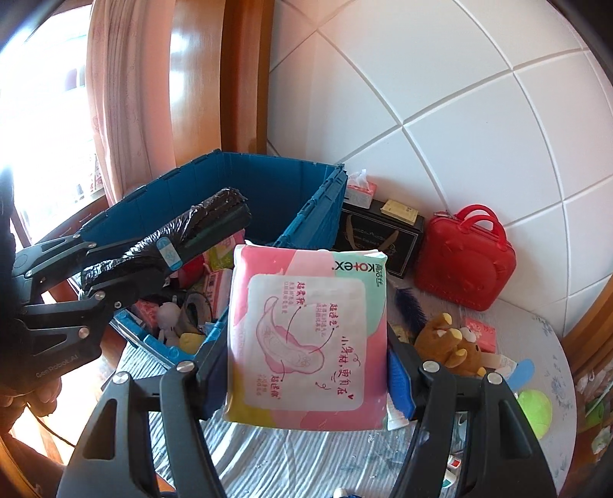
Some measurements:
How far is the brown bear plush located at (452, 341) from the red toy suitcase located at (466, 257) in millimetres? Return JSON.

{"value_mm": 276}

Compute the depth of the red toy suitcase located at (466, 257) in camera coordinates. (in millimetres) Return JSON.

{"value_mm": 514}

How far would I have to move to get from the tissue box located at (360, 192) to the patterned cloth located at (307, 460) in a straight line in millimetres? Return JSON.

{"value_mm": 650}

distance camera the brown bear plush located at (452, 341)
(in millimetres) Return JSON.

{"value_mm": 345}

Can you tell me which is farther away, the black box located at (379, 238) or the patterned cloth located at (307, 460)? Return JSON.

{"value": "black box"}

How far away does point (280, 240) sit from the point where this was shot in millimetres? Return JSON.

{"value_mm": 291}

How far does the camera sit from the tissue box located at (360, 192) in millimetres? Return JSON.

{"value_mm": 622}

